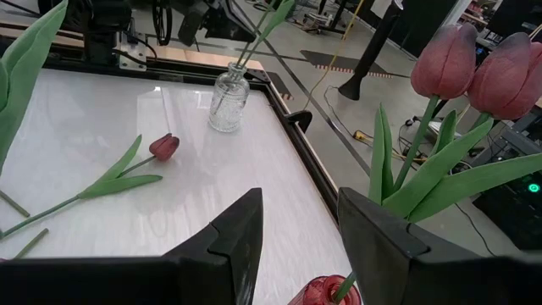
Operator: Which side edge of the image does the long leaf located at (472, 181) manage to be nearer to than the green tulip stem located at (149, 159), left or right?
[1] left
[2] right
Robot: [2]
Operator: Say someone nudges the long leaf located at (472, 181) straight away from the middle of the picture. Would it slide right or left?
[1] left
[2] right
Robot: [2]
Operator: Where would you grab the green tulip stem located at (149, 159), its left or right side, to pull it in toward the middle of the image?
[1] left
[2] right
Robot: [2]
